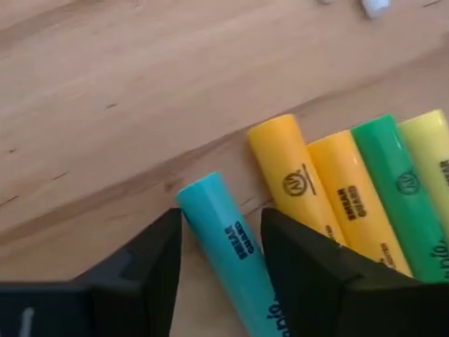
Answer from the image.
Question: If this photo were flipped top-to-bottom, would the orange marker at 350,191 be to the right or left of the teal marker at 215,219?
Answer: right

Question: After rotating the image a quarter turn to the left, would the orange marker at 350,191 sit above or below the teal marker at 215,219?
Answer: above

